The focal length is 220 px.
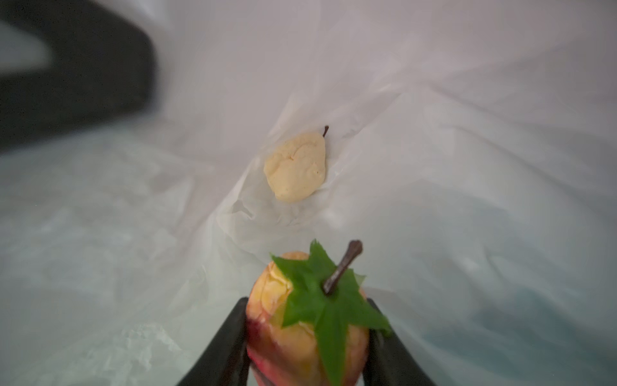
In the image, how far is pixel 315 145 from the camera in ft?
0.831

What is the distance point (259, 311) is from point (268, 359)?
1.4 centimetres

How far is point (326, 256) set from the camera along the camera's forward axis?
0.307 feet

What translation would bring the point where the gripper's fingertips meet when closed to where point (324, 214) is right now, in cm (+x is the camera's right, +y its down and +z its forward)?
(2.2, -2.3, 16.2)

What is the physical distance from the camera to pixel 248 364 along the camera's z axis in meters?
0.089

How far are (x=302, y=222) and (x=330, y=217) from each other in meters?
0.035

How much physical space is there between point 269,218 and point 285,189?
0.045 metres

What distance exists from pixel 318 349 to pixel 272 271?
2.9 centimetres

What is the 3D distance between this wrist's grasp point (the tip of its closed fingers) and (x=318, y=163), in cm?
17.7

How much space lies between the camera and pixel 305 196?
10.08 inches

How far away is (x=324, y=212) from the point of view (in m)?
0.258

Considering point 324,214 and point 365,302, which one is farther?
point 324,214

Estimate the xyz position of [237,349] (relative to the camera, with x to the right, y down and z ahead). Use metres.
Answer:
(-0.024, 0.053, 0.077)

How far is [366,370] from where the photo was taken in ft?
0.282

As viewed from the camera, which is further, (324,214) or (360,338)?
(324,214)

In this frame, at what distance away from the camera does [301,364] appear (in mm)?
71

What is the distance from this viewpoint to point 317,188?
258 millimetres

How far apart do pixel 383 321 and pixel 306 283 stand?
0.030 meters

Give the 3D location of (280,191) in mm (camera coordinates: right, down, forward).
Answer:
(-29, 1, 249)

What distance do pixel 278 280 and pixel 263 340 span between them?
0.74 inches

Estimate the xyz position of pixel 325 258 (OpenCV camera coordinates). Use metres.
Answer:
(0.008, 0.027, 0.092)

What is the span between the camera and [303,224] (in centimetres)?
26.0
